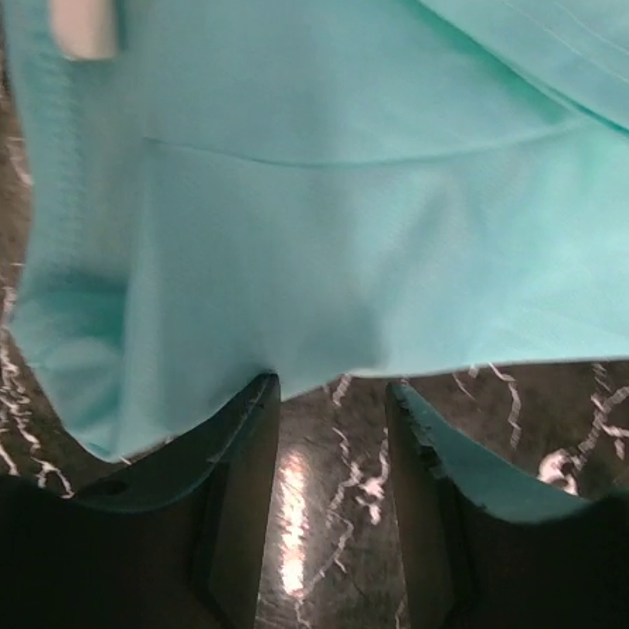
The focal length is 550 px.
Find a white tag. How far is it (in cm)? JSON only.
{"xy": [81, 3], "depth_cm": 11.9}
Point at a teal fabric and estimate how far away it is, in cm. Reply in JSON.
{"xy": [316, 179], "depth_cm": 14.9}
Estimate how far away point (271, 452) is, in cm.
13.6
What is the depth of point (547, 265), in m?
0.171
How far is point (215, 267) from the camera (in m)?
0.153
